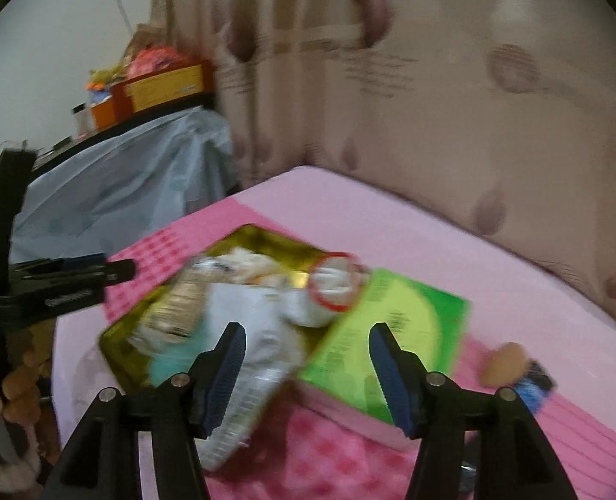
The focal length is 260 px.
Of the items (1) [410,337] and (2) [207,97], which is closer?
(1) [410,337]

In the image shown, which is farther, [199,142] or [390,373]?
[199,142]

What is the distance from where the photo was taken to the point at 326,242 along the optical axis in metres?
0.377

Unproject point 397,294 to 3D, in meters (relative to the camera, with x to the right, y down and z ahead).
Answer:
(0.075, 0.037, 0.210)

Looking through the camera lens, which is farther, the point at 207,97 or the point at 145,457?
the point at 207,97

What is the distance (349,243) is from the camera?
0.375 meters

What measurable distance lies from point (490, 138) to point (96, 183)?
952mm

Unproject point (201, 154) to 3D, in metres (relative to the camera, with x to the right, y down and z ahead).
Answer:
(-0.341, -0.311, 0.765)

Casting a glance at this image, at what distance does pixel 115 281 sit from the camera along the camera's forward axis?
168mm

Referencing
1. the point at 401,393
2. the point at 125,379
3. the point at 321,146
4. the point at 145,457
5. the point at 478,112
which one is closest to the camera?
the point at 401,393

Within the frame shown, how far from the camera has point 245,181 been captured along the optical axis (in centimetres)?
69.2

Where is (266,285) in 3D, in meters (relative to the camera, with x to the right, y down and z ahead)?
(-0.040, 0.034, 0.250)

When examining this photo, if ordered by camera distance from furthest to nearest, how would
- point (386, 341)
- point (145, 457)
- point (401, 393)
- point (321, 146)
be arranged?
1. point (321, 146)
2. point (145, 457)
3. point (386, 341)
4. point (401, 393)

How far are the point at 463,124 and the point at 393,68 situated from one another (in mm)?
146

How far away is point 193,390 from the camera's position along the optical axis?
0.070 metres

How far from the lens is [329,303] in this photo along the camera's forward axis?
0.660 feet

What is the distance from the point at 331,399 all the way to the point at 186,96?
2.976 feet

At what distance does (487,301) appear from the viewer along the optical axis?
27.4cm

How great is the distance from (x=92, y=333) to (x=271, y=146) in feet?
1.675

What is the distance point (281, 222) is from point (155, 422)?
38.3 cm

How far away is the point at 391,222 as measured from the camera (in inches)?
16.27

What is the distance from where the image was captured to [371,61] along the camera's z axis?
0.362 meters

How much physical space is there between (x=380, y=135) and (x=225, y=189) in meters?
0.682
